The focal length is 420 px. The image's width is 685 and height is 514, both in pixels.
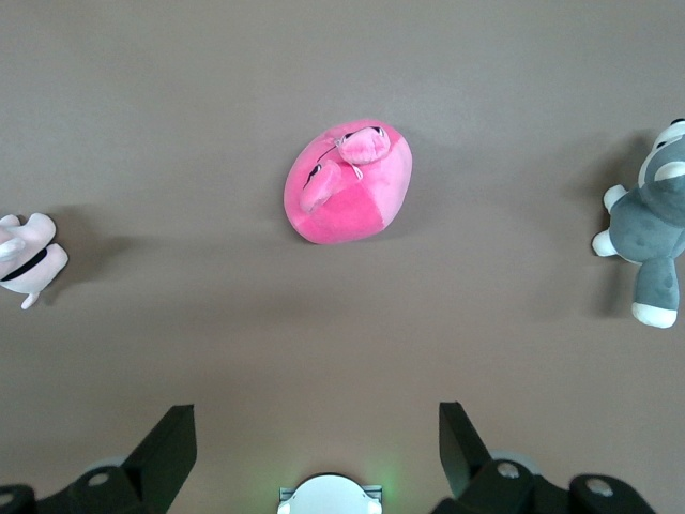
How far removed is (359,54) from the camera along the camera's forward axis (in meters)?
0.597

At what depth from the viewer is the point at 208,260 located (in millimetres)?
658

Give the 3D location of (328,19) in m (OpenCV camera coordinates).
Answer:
(-0.024, -0.341, 0.587)

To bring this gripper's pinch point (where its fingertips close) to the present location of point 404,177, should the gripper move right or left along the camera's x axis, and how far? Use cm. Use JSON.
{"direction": "right", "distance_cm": 8.8}

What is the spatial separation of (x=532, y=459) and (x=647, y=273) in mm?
386

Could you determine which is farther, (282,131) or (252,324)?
(252,324)

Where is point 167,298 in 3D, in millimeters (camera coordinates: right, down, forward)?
(-288, 64, 670)

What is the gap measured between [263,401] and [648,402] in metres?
0.667

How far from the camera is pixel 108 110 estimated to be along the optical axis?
610 mm

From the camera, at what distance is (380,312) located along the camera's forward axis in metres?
0.678

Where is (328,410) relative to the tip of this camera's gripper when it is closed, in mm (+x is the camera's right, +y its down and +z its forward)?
(-19, 203, 551)

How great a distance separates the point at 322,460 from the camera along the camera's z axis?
73.5 centimetres

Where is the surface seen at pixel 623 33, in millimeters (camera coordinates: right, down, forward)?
(402, -325, 593)

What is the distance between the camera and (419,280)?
0.668m

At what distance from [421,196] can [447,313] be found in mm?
196

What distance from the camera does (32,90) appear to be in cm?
60.3

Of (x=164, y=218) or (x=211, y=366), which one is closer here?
(x=164, y=218)

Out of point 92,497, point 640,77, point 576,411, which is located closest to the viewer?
point 92,497

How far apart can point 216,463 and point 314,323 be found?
318mm

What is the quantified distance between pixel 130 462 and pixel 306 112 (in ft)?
1.865

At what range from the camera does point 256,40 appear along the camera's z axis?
592 millimetres

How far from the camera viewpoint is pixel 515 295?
67.4cm

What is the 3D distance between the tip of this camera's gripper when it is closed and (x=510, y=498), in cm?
8.5

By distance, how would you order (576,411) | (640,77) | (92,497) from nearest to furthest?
(92,497), (640,77), (576,411)

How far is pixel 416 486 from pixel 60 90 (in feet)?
2.861

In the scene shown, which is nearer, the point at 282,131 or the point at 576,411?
the point at 282,131

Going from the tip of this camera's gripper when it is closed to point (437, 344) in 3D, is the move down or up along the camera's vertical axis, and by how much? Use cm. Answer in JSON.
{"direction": "down", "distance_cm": 8.3}
